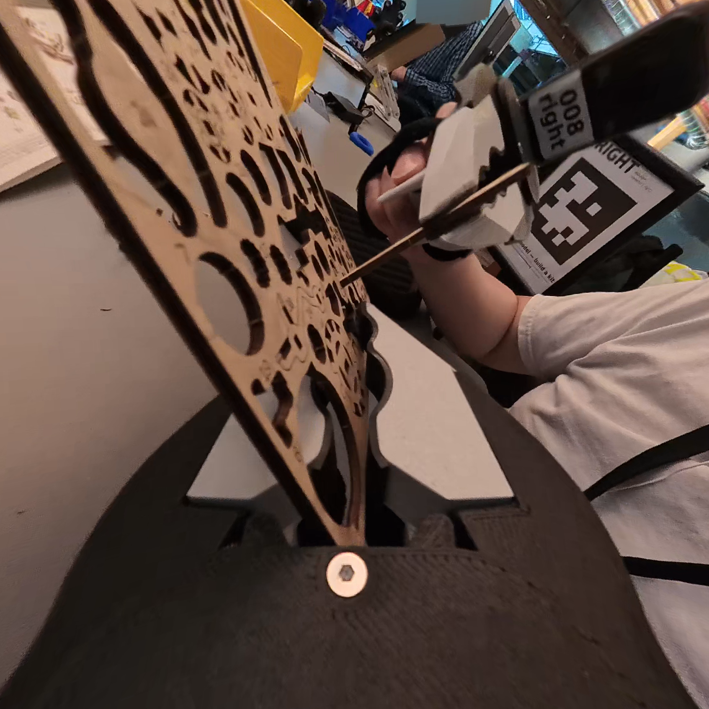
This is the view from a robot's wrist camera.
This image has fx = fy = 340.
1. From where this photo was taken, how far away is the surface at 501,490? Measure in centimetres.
6.7
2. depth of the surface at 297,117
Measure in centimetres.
54.2
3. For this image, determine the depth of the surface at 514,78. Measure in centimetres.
463.5
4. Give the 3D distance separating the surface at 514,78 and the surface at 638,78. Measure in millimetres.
6269
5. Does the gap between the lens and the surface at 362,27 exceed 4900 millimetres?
No.
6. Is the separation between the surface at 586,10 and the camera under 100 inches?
No.
